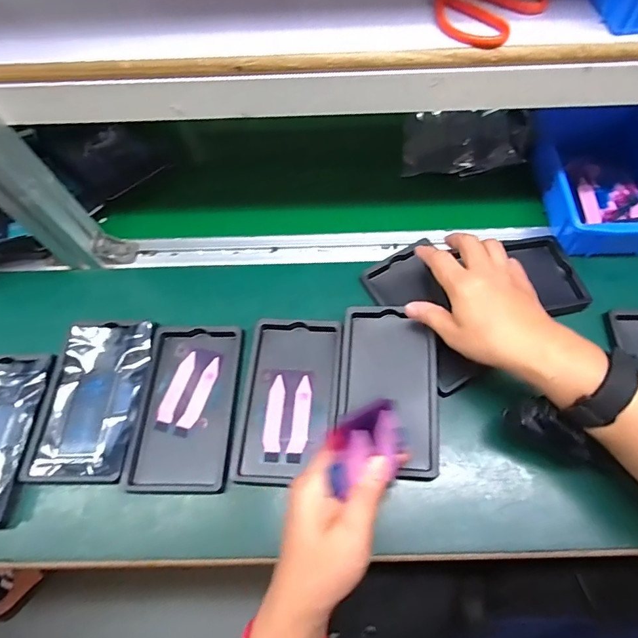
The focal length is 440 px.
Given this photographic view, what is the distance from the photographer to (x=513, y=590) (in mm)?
451

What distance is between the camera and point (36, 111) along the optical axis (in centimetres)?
40.1

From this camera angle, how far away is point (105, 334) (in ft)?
1.610

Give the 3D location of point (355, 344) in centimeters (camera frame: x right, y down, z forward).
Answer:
(3.9, 2.5, 45.0)

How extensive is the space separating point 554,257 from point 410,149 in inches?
9.32

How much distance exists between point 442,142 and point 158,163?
52.4cm

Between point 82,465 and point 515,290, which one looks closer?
point 515,290

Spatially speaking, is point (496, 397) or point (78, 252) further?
point (78, 252)

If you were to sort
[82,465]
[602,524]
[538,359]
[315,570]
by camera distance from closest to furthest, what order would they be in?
[315,570] → [538,359] → [602,524] → [82,465]

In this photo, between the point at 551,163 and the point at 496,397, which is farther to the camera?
the point at 551,163

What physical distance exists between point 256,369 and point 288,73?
277 millimetres

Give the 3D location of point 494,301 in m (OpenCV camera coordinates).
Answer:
(0.143, -0.014, 0.347)

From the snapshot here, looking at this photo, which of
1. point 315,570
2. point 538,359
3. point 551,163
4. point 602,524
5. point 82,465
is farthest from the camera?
point 551,163

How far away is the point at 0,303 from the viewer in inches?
21.57

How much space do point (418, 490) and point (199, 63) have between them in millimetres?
403

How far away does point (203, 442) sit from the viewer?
0.435m

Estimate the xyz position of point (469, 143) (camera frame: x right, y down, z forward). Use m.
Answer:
(0.202, -0.234, 0.557)

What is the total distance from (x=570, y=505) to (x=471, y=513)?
0.085 metres

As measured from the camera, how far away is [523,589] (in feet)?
1.477

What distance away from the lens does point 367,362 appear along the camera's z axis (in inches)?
17.44

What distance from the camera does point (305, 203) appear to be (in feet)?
2.600

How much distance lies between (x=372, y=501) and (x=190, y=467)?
0.191 metres

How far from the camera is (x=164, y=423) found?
45.0 centimetres
